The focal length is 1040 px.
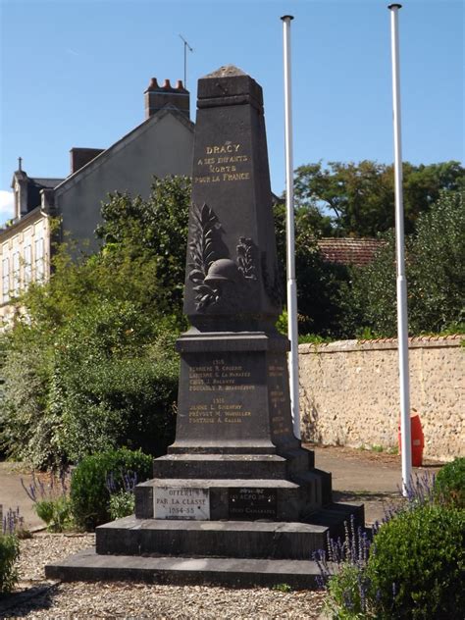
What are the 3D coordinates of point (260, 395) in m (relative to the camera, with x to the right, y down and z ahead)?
(0.25, 0.78, 9.45)

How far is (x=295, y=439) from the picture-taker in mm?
10086

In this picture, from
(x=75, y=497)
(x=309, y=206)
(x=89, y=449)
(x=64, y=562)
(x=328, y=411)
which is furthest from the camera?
(x=309, y=206)

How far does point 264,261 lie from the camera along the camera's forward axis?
9.79 metres

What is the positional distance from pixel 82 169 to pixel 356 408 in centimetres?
1563

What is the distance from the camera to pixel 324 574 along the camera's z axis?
7.79m

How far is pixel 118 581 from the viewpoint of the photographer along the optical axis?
852 centimetres

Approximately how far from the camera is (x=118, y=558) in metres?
8.86

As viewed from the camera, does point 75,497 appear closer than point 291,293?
Yes

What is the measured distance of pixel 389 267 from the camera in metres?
27.0

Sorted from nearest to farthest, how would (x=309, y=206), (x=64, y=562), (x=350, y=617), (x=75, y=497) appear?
(x=350, y=617) < (x=64, y=562) < (x=75, y=497) < (x=309, y=206)

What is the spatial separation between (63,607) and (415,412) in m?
12.8

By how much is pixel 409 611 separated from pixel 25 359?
12.7m

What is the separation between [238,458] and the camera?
9258 mm

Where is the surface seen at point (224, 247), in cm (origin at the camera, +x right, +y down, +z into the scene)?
(-8, -59, 977)

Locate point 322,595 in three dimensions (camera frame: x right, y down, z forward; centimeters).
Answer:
(68, 215, 782)

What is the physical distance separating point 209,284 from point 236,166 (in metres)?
1.15

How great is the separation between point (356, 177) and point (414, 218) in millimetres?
3983

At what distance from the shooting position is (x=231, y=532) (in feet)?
28.5

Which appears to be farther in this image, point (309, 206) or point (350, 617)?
point (309, 206)

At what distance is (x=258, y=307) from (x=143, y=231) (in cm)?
1936

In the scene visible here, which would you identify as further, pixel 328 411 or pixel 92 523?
pixel 328 411

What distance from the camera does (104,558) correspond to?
888cm
